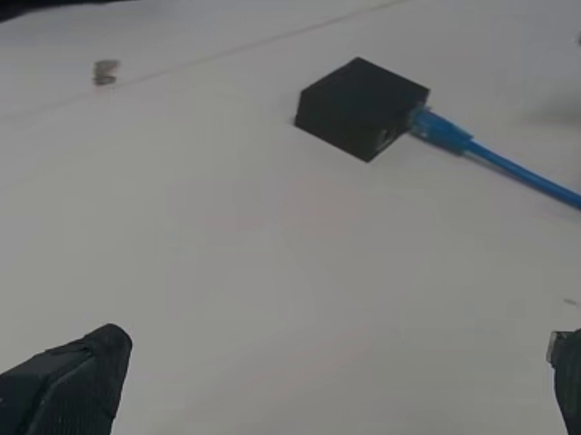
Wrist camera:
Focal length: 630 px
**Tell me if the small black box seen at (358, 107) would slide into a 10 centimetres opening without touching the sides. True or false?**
true

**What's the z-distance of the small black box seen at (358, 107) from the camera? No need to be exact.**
29 centimetres or so.

